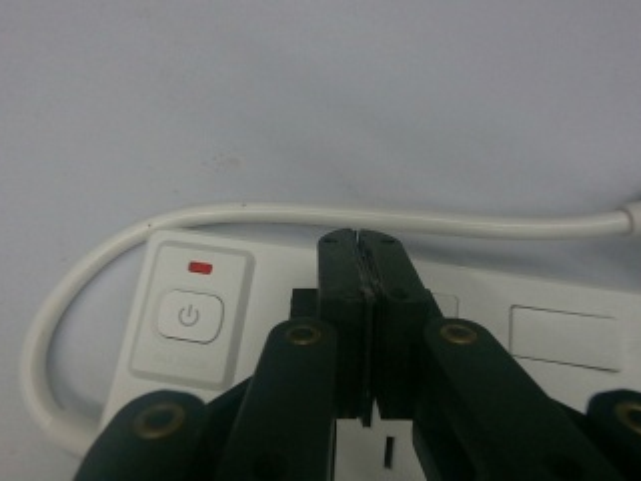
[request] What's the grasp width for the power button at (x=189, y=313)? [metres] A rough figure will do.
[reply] 0.02m
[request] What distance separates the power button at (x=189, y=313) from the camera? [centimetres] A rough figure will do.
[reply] Roughly 12cm.
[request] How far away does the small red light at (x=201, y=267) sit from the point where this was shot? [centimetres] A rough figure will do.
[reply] Roughly 12cm.
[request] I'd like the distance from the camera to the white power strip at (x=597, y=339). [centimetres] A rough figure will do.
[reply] Approximately 12cm.
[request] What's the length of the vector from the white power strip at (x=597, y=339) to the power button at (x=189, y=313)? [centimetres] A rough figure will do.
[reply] About 11cm.
